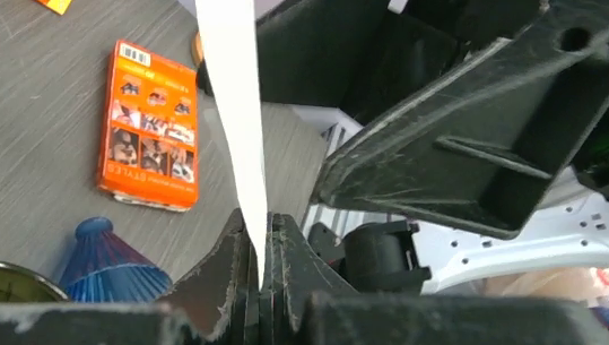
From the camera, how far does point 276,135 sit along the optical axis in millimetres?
674

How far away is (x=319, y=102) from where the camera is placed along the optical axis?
21.1cm

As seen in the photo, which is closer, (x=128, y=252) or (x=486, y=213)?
(x=486, y=213)

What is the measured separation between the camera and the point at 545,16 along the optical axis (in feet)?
0.47

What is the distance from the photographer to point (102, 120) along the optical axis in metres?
0.48

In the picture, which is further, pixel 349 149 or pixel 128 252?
pixel 128 252

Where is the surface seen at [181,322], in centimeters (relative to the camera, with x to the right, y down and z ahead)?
(-1.0, 1.2, 3.8)

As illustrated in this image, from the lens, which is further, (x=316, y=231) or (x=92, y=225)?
(x=316, y=231)

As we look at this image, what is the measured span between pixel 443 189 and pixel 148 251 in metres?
0.36

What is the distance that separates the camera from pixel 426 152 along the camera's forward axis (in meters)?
0.14

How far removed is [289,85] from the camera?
0.19 meters

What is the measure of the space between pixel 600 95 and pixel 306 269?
0.11 metres

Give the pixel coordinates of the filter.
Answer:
(228, 57)

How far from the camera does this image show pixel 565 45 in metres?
0.14

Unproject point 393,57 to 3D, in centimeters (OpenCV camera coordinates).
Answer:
(3.7, -4.8, 20.5)

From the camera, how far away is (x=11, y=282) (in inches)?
8.27

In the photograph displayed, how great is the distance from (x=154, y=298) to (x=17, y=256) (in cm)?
35.8

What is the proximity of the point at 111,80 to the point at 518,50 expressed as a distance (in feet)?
1.43
